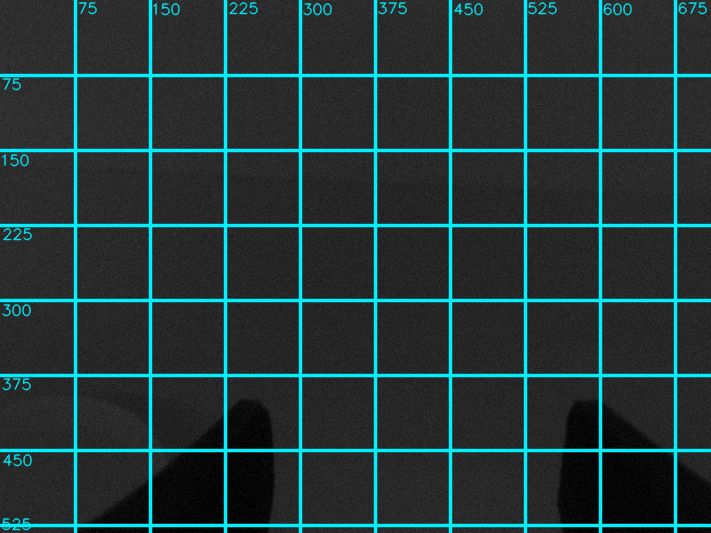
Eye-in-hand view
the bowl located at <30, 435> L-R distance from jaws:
Left 9.4 in.
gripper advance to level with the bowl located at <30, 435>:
10.7 in.
